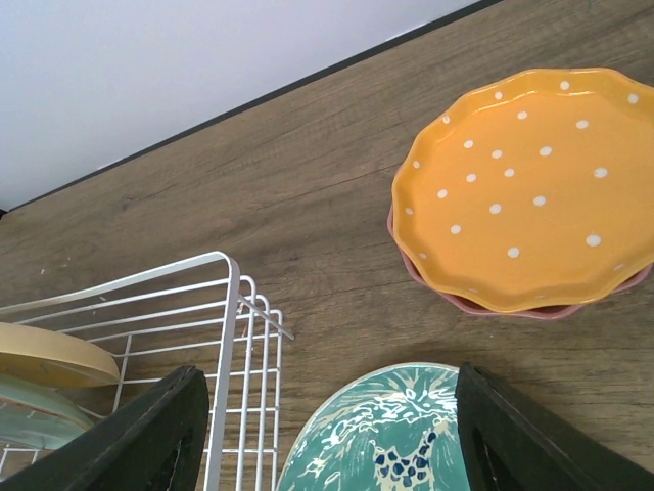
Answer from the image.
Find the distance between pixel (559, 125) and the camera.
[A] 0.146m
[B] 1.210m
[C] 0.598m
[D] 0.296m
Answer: [D]
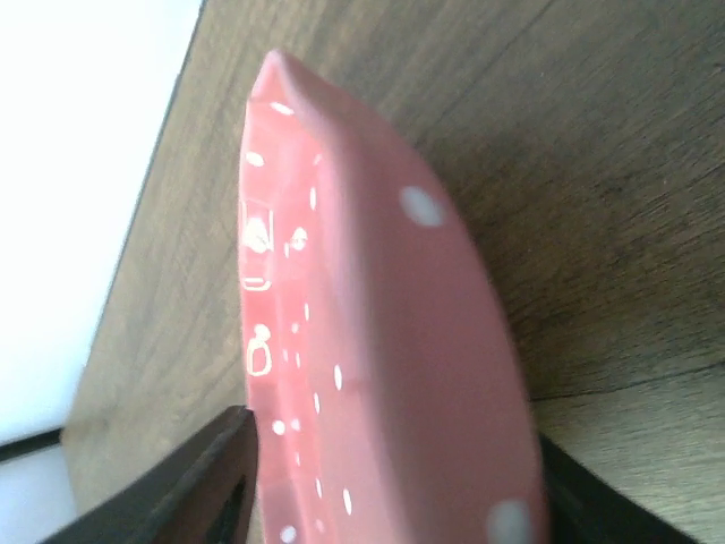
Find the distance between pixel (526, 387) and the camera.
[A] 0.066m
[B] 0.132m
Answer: [B]
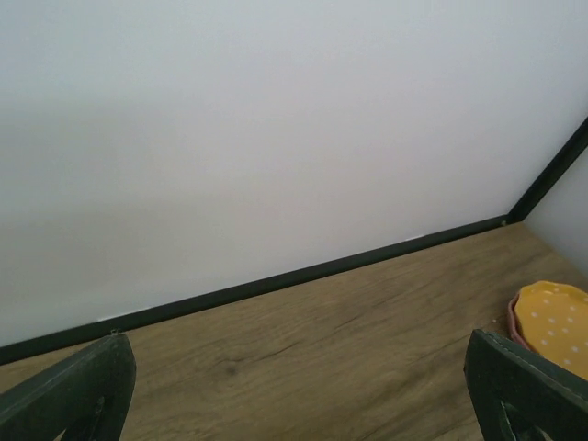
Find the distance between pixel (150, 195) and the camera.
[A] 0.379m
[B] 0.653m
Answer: [A]
